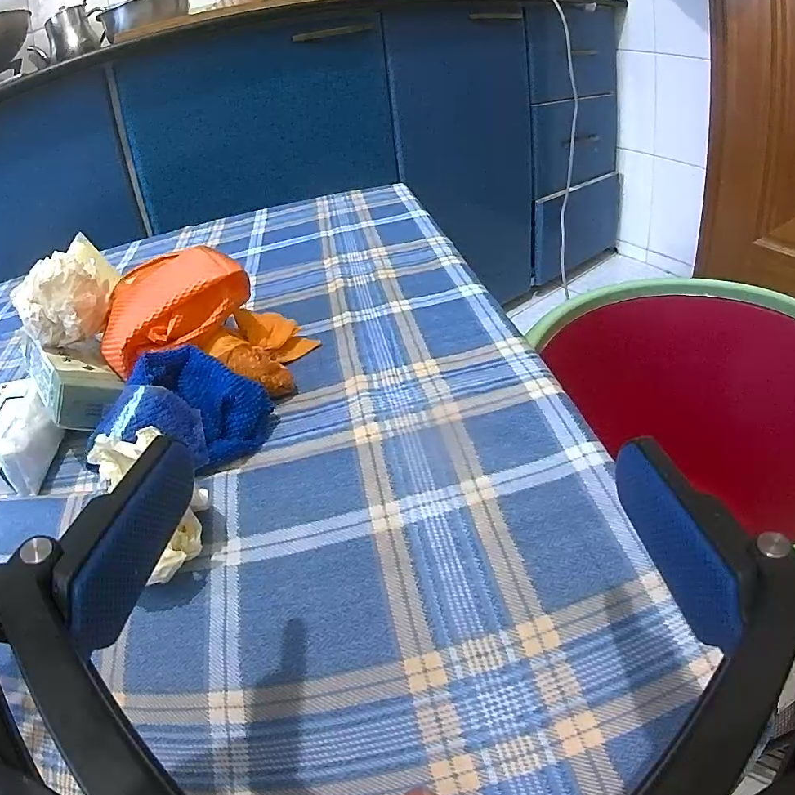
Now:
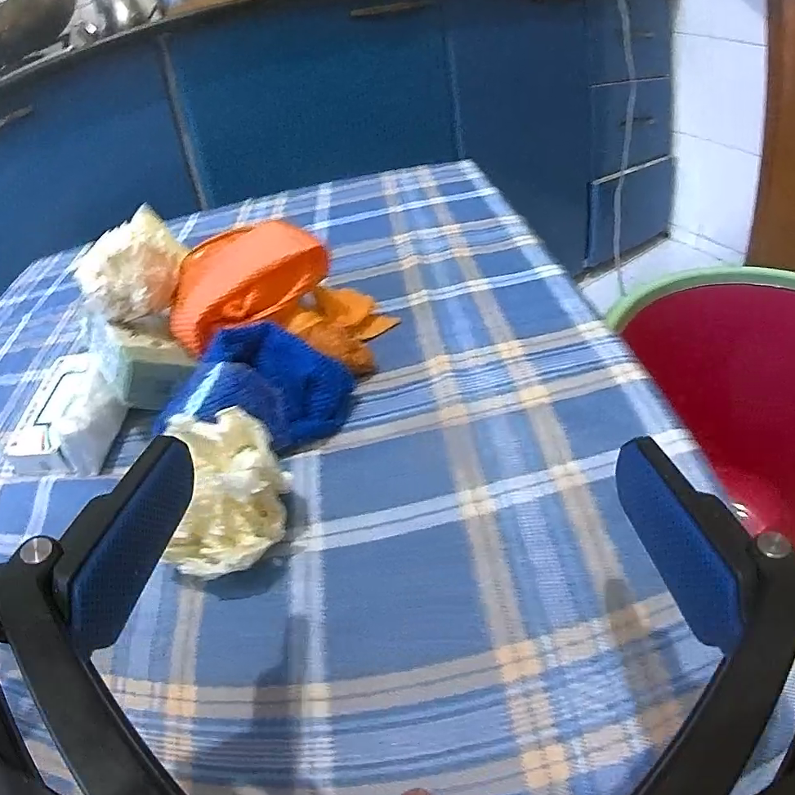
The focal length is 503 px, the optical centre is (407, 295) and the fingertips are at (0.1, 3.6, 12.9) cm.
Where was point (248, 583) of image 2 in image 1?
[170, 596]
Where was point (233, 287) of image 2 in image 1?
[156, 312]
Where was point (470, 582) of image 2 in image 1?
[379, 595]
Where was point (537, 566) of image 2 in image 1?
[444, 579]
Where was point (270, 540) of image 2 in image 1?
[186, 554]
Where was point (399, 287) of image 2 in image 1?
[325, 309]
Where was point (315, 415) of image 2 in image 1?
[234, 435]
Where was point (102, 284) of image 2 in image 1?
[35, 311]
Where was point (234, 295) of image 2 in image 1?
[158, 320]
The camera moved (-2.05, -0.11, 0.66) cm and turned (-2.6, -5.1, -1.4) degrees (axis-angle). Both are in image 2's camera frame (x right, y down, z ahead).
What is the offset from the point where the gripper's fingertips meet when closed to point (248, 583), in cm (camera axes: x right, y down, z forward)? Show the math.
Match in image 1: (170, 596)
Lens distortion: too large to triangulate
Depth ≈ 16.1 cm
Right of the camera ≈ -6.0 cm
Down from the camera ≈ 10.9 cm
From the fingertips = (right, down, depth) - fingertips = (-6.0, 10.9, 16.1) - (0.1, 3.6, 12.9) = (-6.1, 7.3, 3.2) cm
Between the fingers? no
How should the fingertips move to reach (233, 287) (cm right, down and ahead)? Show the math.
Match in image 1: (156, 312)
Lens distortion: too large to triangulate
Depth ≈ 23.4 cm
Right of the camera ≈ -8.5 cm
Down from the camera ≈ -0.4 cm
From the fingertips = (right, down, depth) - fingertips = (-8.5, -0.4, 23.4) - (0.1, 3.6, 12.9) = (-8.6, -4.0, 10.5) cm
Between the fingers? no
